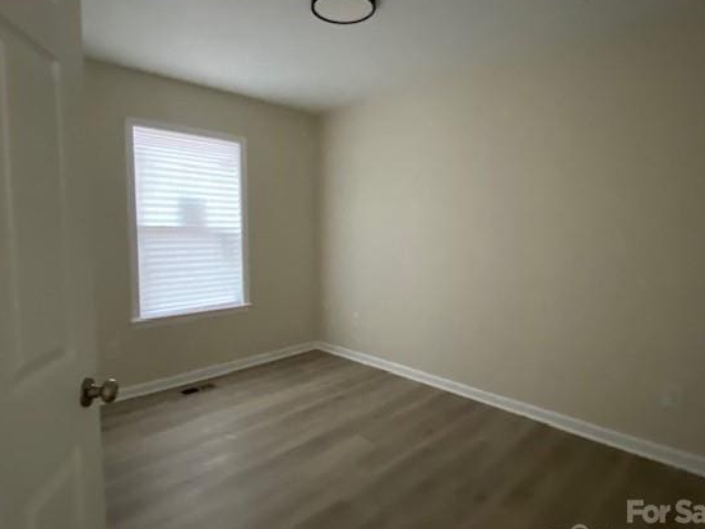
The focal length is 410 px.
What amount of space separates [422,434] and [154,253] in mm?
2482

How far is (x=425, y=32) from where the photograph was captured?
2532 mm

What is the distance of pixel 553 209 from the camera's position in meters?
2.75

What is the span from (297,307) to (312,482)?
2.37 m

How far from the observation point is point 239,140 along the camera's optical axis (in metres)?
3.76

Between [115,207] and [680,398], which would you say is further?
[115,207]

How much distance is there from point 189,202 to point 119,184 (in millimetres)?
551

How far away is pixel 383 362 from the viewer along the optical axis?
3903mm

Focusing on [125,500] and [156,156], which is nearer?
[125,500]

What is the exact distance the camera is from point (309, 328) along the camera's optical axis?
4.49m

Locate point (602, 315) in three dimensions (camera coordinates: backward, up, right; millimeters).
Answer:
(-2578, -322, 1570)

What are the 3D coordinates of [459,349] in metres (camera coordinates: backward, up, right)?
(-3.30, -0.69, 0.86)

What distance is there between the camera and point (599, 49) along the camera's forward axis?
2.53m

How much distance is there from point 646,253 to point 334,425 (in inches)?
86.7

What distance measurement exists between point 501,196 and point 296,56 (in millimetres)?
1767

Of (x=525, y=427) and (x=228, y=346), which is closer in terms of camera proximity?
(x=525, y=427)

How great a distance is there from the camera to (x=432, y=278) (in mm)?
3449

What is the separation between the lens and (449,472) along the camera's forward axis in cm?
224

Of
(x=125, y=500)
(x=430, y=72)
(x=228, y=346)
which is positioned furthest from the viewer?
(x=228, y=346)

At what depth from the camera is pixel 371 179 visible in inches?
153

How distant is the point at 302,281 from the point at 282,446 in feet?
7.01

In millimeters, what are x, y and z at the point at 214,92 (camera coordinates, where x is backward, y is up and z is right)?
(-3564, 1491, -1195)

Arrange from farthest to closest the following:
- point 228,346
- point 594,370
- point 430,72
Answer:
point 228,346 > point 430,72 > point 594,370
